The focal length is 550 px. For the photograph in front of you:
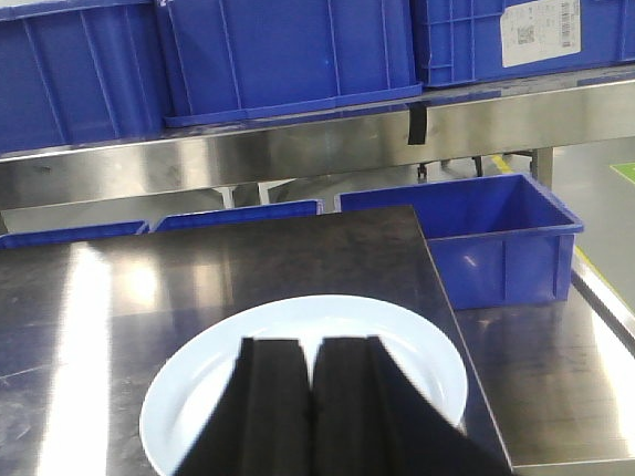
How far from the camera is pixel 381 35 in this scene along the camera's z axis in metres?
0.645

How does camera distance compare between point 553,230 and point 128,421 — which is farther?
point 553,230

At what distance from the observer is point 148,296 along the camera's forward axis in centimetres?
49.8

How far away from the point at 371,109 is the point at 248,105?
14.7 centimetres

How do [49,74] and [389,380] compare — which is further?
[49,74]

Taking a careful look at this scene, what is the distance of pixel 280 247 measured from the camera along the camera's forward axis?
558mm

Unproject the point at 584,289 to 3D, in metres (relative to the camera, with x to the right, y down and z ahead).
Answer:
(0.573, 0.110, 1.208)

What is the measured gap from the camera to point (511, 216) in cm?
142.2

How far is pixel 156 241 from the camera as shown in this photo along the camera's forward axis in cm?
62.1

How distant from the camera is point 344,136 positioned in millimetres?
621

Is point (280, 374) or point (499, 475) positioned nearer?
point (499, 475)

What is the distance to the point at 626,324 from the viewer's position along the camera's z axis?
1046 mm

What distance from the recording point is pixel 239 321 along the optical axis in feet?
1.306

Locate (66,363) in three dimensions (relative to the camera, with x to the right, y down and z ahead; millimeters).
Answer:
(-187, 94, 414)

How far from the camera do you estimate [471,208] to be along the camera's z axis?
142.5cm

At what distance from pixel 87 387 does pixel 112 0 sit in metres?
0.408

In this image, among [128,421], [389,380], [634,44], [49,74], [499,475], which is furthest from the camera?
[634,44]

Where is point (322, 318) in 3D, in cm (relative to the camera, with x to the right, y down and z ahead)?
(0.4, 5.9, 40.4)

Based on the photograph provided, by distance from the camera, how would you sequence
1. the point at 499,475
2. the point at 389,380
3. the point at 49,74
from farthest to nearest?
the point at 49,74, the point at 389,380, the point at 499,475

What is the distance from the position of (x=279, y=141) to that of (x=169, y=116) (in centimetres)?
14.7

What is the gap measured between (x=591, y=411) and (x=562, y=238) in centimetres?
38.1

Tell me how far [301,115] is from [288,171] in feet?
0.259

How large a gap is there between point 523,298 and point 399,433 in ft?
4.019
